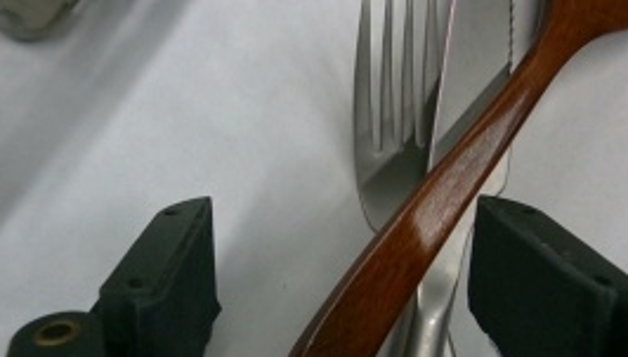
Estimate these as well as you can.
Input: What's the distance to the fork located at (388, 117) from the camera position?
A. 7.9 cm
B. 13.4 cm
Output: B. 13.4 cm
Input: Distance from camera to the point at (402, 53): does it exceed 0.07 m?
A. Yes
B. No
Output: A. Yes
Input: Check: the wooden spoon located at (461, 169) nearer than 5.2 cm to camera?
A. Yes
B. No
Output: B. No
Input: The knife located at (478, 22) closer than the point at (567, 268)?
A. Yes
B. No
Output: B. No
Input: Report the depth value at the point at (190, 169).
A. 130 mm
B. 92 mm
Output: A. 130 mm
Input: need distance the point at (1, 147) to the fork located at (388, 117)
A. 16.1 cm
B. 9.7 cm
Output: B. 9.7 cm
